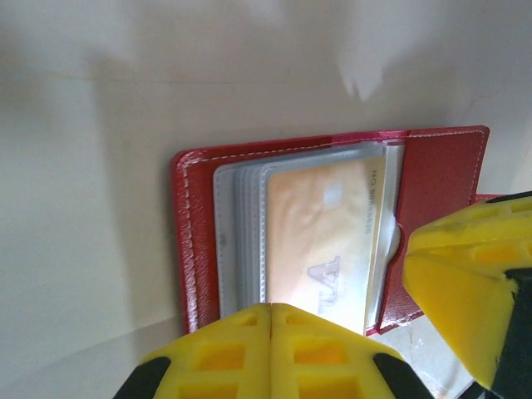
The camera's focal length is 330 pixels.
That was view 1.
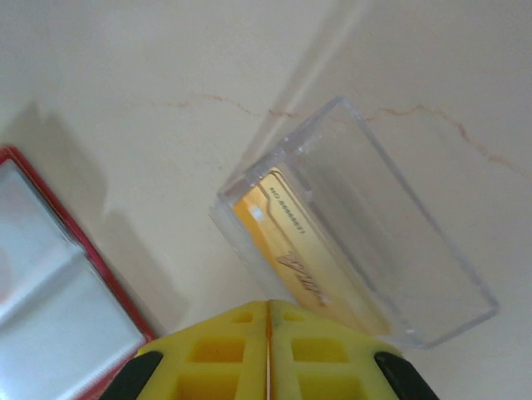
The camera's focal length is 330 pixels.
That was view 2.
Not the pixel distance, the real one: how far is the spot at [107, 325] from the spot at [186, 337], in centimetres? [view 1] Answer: 3 centimeters
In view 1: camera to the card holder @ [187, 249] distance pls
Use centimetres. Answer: 9 centimeters
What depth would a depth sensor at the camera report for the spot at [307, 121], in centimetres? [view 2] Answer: 19 centimeters
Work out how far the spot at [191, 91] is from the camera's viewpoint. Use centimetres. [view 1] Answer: 8 centimeters
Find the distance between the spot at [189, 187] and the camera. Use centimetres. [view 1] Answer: 9 centimeters
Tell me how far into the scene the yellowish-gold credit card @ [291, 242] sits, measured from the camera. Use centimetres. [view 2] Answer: 15 centimeters
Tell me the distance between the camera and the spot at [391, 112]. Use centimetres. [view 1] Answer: 13 centimeters
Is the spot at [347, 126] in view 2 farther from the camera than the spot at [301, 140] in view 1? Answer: yes
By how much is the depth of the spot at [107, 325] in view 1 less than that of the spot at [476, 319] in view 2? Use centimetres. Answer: 9 centimeters
